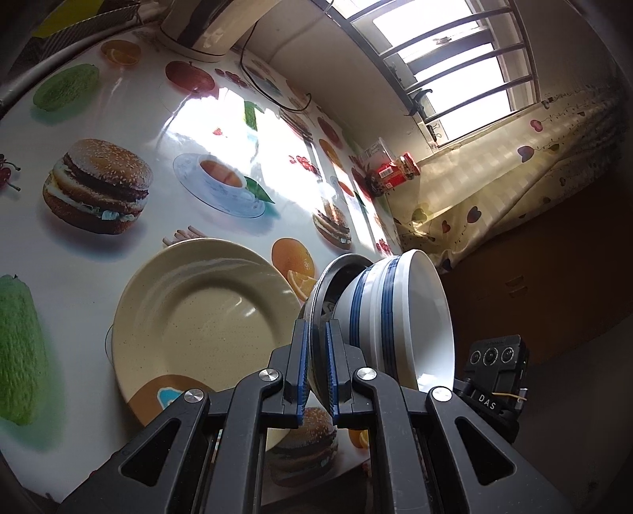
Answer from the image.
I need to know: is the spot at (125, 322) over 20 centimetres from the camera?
No
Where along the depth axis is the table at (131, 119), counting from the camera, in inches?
Roughly 5.9 inches from the viewpoint.
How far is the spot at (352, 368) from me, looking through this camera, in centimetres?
About 8.3 centimetres from the camera.
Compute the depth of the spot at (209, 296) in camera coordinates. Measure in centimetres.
It's 15.0 centimetres away.
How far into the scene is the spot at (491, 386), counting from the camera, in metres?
Roughly 0.185 metres from the viewpoint.
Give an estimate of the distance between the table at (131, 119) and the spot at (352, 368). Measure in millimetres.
268 millimetres
